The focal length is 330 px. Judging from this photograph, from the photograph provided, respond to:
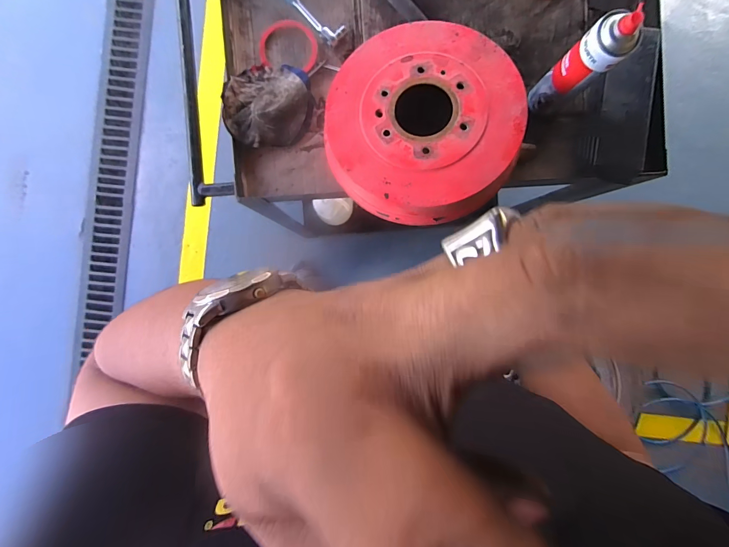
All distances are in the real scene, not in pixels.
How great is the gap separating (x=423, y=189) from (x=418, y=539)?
44.7 cm

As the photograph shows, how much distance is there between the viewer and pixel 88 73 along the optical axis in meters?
1.54

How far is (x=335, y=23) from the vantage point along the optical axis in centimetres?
63.2

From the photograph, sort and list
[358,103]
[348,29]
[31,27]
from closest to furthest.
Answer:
[358,103] → [348,29] → [31,27]

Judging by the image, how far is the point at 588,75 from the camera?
0.51 metres

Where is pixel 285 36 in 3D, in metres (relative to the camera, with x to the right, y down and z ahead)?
(-0.152, -0.456, 0.636)

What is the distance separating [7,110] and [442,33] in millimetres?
1939

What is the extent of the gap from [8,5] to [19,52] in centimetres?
17.1

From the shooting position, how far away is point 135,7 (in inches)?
58.62

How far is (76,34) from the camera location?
1.49m

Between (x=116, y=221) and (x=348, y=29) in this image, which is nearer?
(x=348, y=29)

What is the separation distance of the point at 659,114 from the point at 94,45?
6.832ft

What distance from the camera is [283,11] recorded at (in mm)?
632

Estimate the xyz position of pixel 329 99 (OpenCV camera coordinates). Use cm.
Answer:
(-5.7, -28.7, 54.8)

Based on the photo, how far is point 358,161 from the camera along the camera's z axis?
0.53m

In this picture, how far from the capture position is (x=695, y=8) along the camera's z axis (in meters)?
1.40

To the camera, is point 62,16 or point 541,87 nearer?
point 541,87

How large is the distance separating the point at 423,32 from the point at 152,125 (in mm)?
1433

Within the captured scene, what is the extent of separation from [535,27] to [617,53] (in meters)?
0.25

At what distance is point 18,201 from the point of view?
1.46 meters

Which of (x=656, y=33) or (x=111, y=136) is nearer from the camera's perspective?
(x=656, y=33)

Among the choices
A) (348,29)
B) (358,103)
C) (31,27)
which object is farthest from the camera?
(31,27)

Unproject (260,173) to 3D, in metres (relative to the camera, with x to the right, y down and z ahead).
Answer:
(-0.202, -0.195, 0.643)
